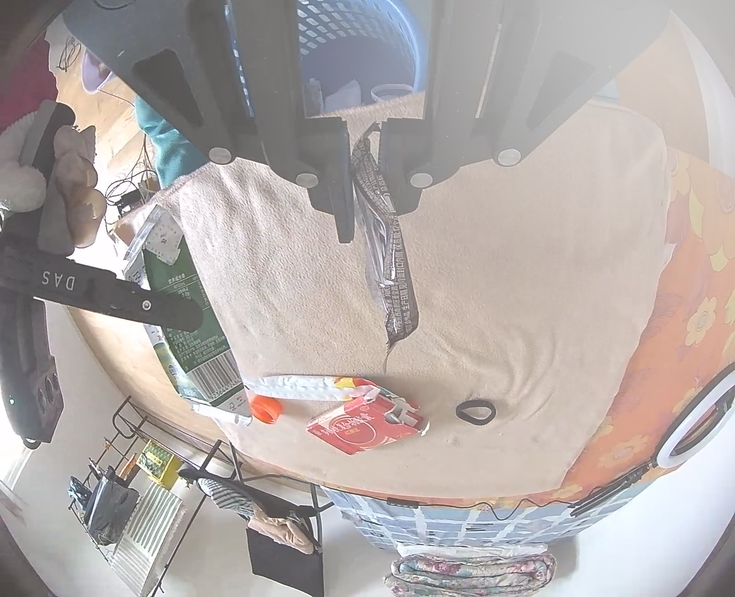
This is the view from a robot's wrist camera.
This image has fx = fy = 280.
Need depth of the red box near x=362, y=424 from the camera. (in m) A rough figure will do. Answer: It's roughly 0.28 m from the lens.
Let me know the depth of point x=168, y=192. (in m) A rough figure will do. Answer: I'd estimate 0.22 m.
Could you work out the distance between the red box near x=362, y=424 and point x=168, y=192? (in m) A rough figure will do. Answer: Straight line: 0.32 m.
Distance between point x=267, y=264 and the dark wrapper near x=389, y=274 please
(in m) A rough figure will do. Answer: About 0.18 m, straight-line.
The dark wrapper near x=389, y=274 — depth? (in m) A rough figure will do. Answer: 0.09 m.
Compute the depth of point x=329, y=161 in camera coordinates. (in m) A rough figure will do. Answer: It's 0.07 m away.
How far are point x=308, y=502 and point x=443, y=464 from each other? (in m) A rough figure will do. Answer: Estimated: 1.72 m.
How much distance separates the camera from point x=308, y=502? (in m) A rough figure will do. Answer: 1.56 m or so.
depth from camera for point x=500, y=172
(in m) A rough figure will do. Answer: It's roughly 0.15 m from the lens.
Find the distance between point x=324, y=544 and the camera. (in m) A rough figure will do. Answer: 1.27 m from the camera.
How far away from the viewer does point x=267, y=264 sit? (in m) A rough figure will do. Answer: It's roughly 0.24 m from the lens.
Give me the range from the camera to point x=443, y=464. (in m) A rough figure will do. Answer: 0.33 m from the camera.
